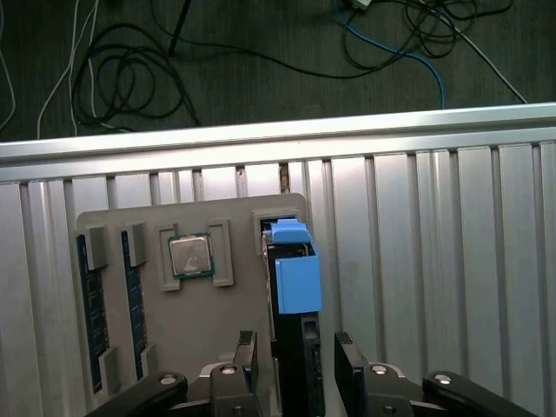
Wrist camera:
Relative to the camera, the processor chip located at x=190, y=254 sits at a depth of 0.30 meters.
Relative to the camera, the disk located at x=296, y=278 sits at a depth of 0.16 meters.
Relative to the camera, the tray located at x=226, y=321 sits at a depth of 0.32 meters.
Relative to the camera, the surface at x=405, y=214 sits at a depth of 0.32 meters.
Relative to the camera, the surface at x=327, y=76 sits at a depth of 1.14 meters.
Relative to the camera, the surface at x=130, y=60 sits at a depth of 1.14 meters.
